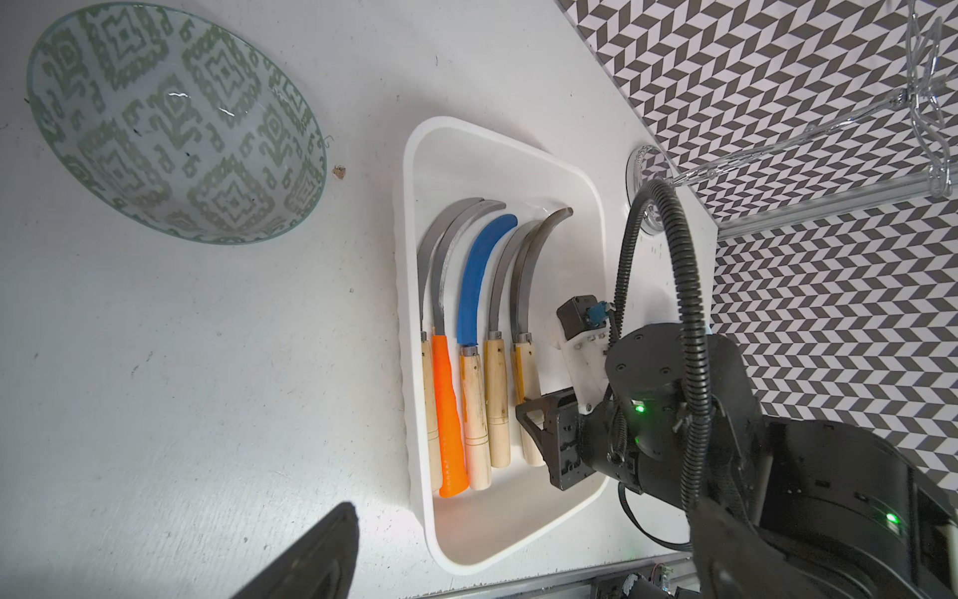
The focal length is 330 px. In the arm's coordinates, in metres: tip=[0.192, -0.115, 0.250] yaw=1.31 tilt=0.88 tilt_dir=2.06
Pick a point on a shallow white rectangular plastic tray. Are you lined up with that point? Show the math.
Shallow white rectangular plastic tray: at (498, 529)
Spot straight below the gripper: (311, 405)
Offset right in the picture ~ 0.151 m
Offset up in the picture ~ -0.118 m
Picture right, in the arm's axes = (cos(yaw), sin(yaw)) = (cos(1.31), sin(1.31)) = (0.258, 0.966)
Picture up, in the arm's axes = (-sin(yaw), cos(yaw)) = (-0.966, 0.258)
Move = offset right * picture right + offset up * picture up = 0.151 * (0.258, 0.966) + (-0.118) * (-0.966, 0.258) = (0.153, 0.115) m
New position = tip + move = (0.192, -0.115) + (0.153, 0.115) = (0.345, 0.000) m
Distance to move = sqrt(0.153**2 + 0.115**2) = 0.191 m
Lined up (within 0.02 m)? 0.191 >= 0.02, so no
